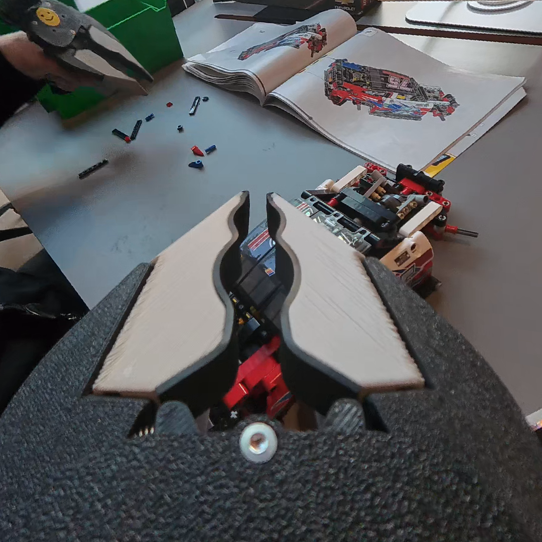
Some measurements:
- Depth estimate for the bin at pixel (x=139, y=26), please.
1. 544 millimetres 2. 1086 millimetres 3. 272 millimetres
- 1
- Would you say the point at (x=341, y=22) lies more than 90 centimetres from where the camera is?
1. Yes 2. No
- 2
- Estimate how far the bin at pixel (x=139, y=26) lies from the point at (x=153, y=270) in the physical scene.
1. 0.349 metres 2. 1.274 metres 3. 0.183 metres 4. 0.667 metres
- 4
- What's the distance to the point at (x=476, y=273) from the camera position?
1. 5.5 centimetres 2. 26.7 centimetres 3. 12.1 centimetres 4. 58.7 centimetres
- 2
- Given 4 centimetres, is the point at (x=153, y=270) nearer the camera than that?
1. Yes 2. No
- 2
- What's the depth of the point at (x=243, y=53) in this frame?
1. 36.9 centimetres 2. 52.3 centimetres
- 2
